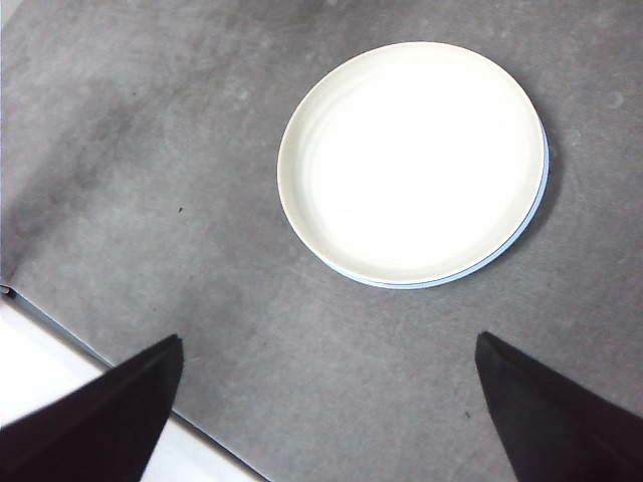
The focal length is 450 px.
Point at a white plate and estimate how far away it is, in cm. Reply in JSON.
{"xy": [412, 162], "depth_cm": 37.7}
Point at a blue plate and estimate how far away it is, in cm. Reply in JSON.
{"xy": [540, 196], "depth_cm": 31.7}
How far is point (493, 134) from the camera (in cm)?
36.0
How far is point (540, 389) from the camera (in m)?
0.091
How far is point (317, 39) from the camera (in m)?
0.460
